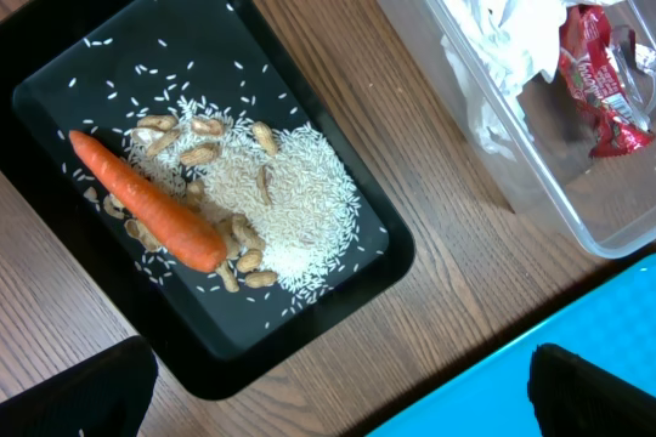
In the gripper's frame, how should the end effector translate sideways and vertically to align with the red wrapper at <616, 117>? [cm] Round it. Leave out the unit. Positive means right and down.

(17, -2)

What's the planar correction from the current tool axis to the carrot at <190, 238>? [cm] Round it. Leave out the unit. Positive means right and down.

(-10, 5)

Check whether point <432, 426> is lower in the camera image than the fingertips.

yes

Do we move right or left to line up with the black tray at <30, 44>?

left

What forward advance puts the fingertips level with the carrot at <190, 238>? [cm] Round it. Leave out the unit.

16

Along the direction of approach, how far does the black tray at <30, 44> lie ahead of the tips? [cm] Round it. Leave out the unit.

21

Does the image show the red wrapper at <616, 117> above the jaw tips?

yes

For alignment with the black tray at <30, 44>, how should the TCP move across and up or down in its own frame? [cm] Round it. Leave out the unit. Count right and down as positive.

(-20, -6)

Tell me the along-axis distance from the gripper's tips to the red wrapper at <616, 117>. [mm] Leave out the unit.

177

